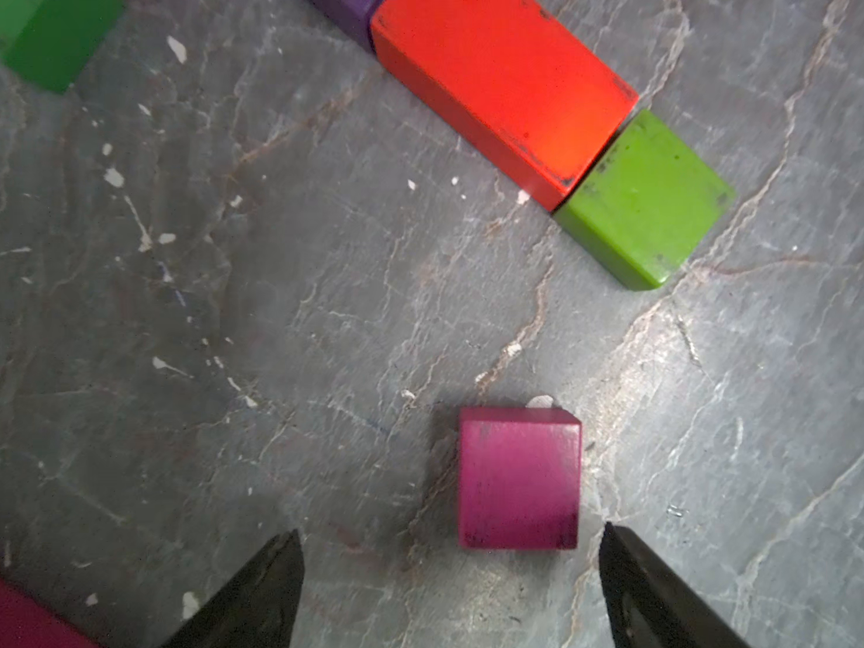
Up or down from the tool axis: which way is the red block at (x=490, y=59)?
up
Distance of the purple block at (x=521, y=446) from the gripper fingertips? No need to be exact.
roughly 3 centimetres
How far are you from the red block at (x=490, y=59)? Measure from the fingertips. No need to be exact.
roughly 11 centimetres
